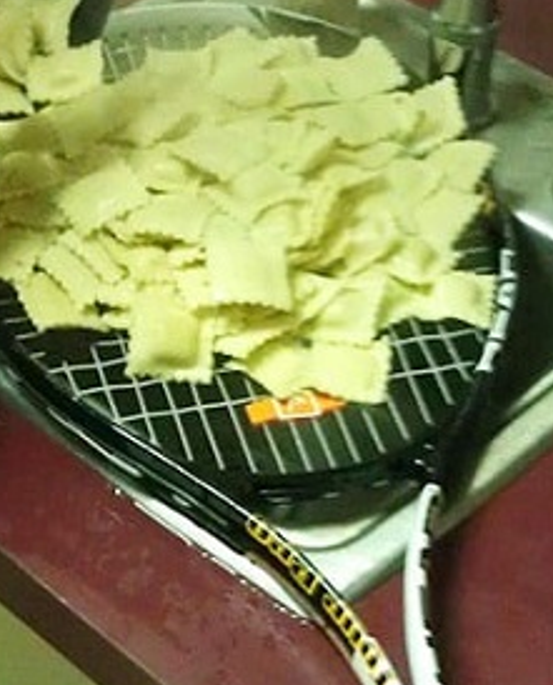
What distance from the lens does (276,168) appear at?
0.81 metres

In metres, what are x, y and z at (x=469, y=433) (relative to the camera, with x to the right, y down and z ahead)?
(0.08, 0.04, 0.74)

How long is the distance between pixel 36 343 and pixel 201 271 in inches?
3.0

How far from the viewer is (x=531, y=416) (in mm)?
767

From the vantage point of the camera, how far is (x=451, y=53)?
2.98ft

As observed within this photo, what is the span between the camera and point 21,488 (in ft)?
2.37

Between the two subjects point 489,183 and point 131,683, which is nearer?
point 131,683

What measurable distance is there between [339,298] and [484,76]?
195mm

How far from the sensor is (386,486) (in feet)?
2.39

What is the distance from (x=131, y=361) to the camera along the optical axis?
760 mm

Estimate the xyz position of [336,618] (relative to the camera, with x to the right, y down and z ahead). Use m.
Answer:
(0.02, 0.10, 0.66)

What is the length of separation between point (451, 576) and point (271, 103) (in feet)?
0.87

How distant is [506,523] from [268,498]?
0.31ft

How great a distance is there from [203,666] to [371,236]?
232 millimetres

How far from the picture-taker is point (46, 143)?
83cm

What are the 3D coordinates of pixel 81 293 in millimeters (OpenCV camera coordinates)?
(-84, -21, 783)

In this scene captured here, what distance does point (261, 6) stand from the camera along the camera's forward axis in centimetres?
99

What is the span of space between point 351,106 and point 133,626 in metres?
0.30

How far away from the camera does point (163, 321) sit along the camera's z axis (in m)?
0.76

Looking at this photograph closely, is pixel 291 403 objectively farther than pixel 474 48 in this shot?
No
